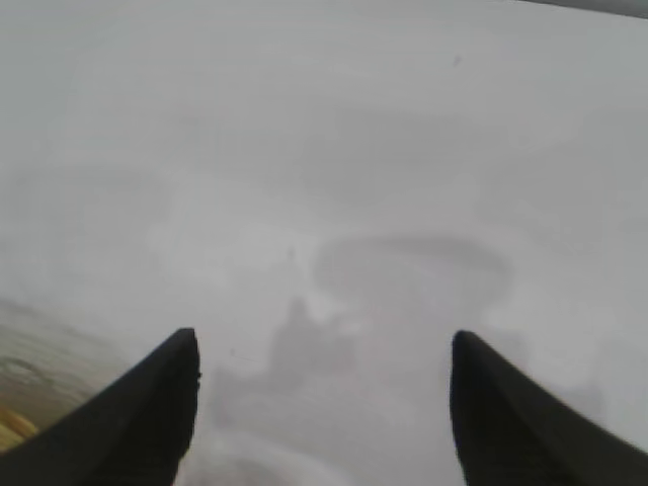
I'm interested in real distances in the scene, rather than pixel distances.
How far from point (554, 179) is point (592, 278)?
44 mm

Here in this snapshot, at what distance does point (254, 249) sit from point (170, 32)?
12.2cm

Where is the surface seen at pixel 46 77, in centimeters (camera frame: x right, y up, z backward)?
(-14.5, 8.0, -27.2)

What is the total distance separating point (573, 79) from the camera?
23.0cm

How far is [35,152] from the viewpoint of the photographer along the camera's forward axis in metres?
0.265

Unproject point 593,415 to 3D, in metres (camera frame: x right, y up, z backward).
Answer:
(0.104, -0.072, -0.205)

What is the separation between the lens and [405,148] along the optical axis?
236mm

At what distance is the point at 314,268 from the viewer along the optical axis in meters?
0.232

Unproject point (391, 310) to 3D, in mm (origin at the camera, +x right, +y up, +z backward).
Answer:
(28, -34, -224)

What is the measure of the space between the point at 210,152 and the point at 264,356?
0.328 ft

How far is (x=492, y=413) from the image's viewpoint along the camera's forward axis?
9.6 cm

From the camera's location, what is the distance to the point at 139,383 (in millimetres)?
94

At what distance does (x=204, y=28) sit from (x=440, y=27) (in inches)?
4.59

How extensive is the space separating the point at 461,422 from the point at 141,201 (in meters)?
0.191

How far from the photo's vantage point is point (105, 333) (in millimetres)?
242

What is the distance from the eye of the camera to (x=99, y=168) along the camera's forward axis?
258 mm

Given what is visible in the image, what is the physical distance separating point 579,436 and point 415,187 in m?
0.161

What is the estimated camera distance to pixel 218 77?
0.257m
